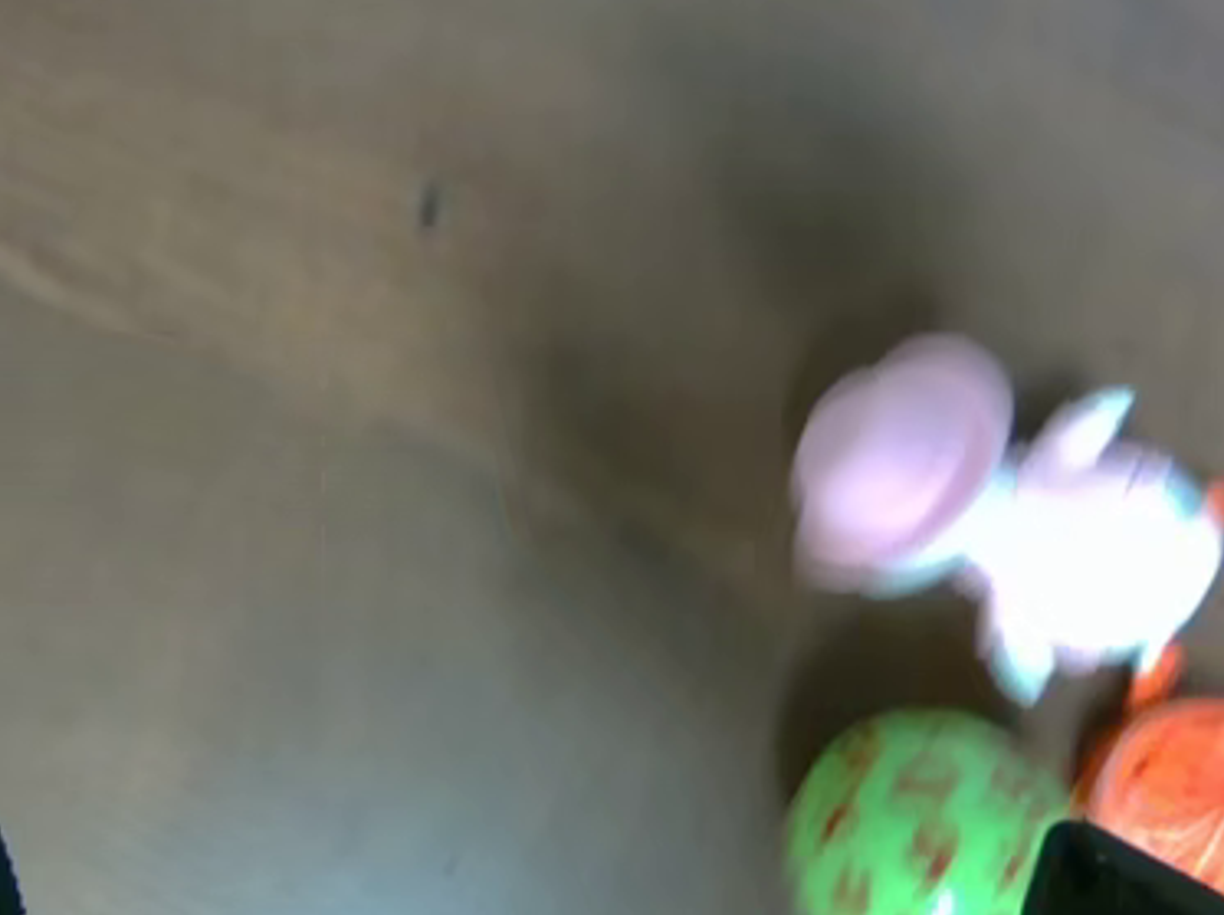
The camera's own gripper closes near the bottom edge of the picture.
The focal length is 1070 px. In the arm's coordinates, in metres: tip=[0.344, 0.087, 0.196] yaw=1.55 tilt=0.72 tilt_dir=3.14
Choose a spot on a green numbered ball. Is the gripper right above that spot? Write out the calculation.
Green numbered ball: at (927, 808)
Spot straight below the gripper: (503, 816)
Gap right in the image ≈ 0.093 m
Gap up in the image ≈ 0.004 m
Image right, in the arm's axes = (cos(yaw), sin(yaw)) = (cos(1.55), sin(1.55)) = (0.021, 1.000)
Image up, in the arm's axes = (-sin(yaw), cos(yaw)) = (-1.000, 0.021)
Move = gap right * image right + gap up * image up = 0.093 * (0.021, 1.000) + 0.004 * (-1.000, 0.021) = (-0.002, 0.093) m
New position = tip + move = (0.344, 0.087) + (-0.002, 0.093) = (0.342, 0.180) m
Distance to move = sqrt((-0.002)^2 + 0.093^2) = 0.093 m
Lined up (within 0.02 m)? 0.093 >= 0.02, so no
